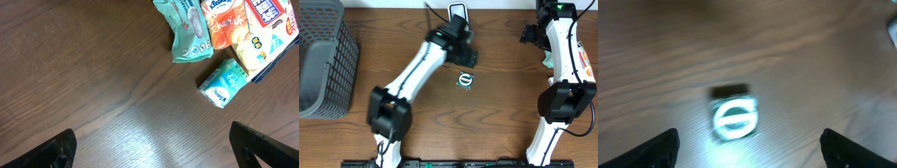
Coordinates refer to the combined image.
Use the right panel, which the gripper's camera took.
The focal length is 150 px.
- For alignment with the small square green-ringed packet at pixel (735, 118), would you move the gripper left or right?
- Left.
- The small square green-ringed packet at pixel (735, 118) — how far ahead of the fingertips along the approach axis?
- 0.121 metres.
